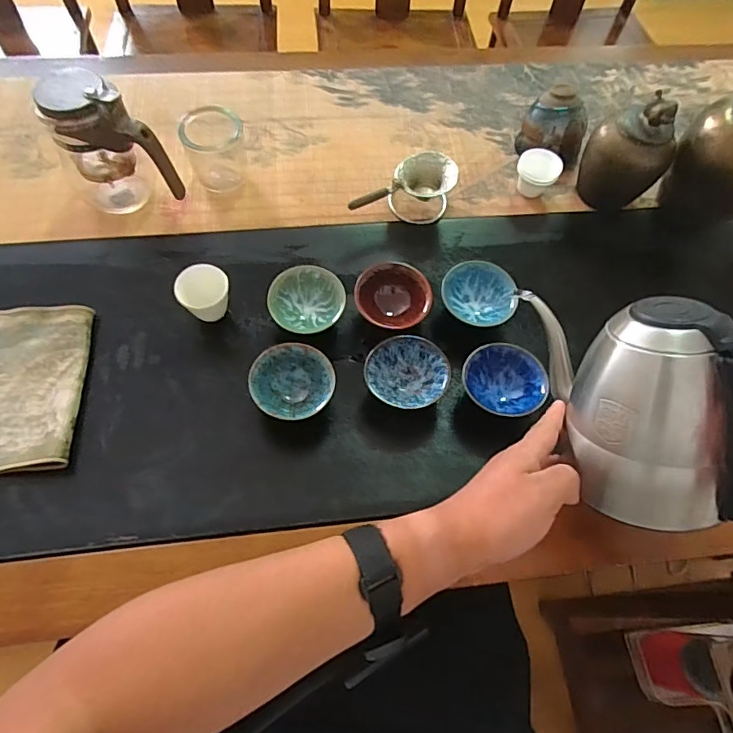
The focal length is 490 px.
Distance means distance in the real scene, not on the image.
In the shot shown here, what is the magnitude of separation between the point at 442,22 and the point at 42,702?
1609 mm

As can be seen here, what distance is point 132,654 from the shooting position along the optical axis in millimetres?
259

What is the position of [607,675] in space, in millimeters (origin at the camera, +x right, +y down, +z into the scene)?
(470, 603, 963)

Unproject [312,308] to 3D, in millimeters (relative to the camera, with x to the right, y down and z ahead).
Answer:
(-63, -68, 575)

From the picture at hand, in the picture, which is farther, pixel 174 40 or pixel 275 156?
pixel 174 40

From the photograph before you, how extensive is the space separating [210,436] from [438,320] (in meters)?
0.295

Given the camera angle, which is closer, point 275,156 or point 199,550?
point 199,550

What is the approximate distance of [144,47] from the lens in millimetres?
1327

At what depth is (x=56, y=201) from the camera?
60.2 cm

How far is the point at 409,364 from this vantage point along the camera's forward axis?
534mm

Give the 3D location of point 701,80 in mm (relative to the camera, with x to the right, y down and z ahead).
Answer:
(540, -461, 797)

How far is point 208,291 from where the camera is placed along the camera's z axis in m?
0.521

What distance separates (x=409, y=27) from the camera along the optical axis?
4.399 feet

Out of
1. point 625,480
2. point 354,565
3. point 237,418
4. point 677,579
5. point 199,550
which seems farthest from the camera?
point 677,579

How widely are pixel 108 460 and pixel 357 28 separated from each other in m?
1.332

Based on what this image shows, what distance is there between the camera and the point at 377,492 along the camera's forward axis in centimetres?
47.6

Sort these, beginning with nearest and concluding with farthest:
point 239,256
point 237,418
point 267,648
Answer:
point 267,648
point 237,418
point 239,256

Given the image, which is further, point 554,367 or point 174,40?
point 174,40

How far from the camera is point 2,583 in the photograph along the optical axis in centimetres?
42.2

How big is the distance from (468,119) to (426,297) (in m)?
0.340

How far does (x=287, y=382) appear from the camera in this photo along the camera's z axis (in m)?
0.518

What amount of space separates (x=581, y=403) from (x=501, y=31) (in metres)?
1.405

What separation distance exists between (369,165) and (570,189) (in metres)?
0.275
